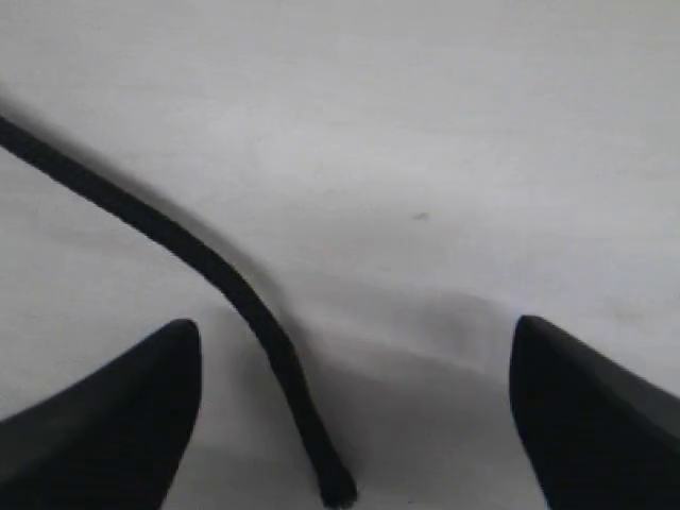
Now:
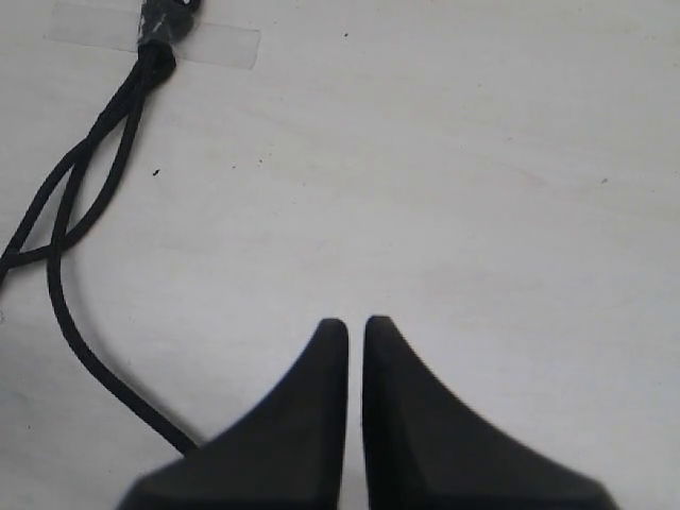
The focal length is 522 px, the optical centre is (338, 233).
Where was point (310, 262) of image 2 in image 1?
out of view
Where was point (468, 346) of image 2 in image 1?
[586, 103]
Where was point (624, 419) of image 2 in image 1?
out of view
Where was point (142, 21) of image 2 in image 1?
out of view
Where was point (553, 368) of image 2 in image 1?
out of view
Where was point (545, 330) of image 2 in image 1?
out of view
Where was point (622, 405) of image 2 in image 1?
out of view
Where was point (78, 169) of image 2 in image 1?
out of view
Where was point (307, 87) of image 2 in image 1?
out of view
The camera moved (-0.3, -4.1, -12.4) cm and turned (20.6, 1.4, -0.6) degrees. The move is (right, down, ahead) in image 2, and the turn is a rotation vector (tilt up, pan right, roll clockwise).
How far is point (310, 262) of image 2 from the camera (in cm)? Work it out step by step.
In image 1: out of view, so can't triangulate
Estimated depth ≈ 29.2 cm
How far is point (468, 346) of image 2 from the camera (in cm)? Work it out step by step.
In image 1: (586, 103)
Lens distortion: small
Without the rotation = (586, 103) rotated by (-20.6, -1.4, 0.6) degrees = (566, 296)
Shift in x = 566 − 468 = 98 px
Pixels from centre = 566 − 338 = 228 px
Depth = (focal length × move right − pixels from centre × move ahead) / shift = (522 × (-0.3) − 228 × (-12.4)) / 98 = (-156.6 − (-2827.2)) / 98 = 2670.6 / 98 = 27.3 cm
